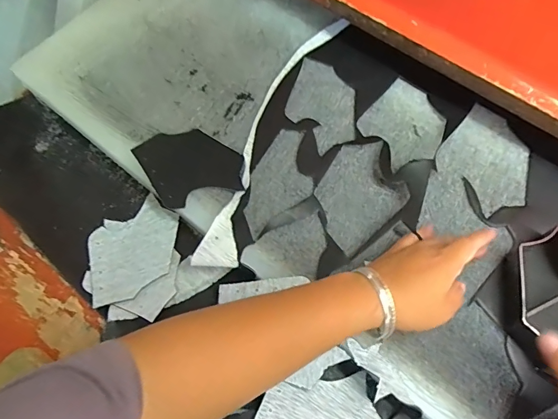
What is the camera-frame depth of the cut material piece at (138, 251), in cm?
47.4
